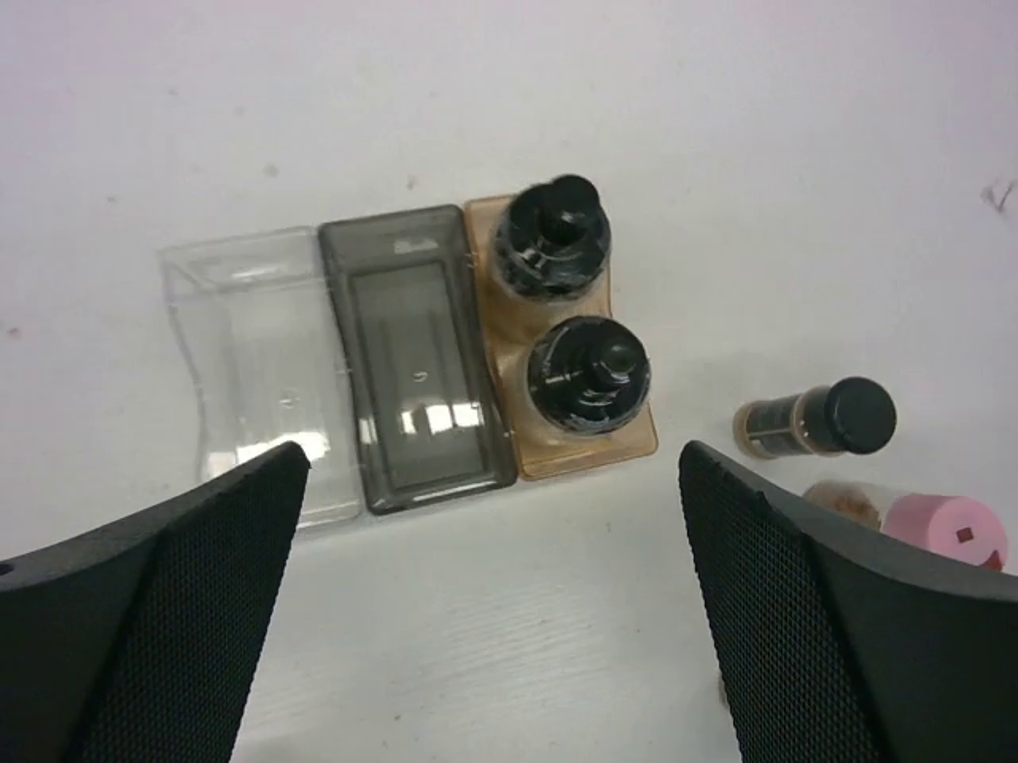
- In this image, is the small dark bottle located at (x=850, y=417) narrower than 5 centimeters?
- yes
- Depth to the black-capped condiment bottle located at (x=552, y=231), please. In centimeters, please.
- 28.3 centimeters
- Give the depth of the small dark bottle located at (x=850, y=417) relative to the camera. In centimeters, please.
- 31.8 centimeters
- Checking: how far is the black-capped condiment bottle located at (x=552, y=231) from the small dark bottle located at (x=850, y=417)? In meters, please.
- 0.182 meters
